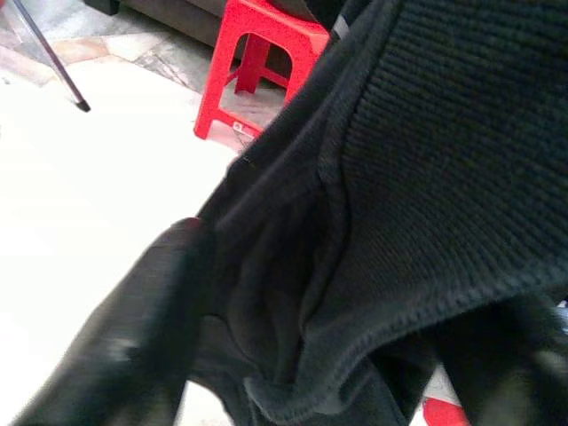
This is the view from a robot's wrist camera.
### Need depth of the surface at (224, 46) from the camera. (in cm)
That's 91.8 centimetres.

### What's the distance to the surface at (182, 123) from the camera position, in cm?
The camera is 108.0 centimetres from the surface at (182, 123).

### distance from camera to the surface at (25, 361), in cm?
Its depth is about 63.8 centimetres.

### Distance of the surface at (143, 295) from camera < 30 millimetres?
no

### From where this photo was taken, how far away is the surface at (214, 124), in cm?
I'd say 112.3 centimetres.

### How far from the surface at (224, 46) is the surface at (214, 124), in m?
0.264 metres or so.

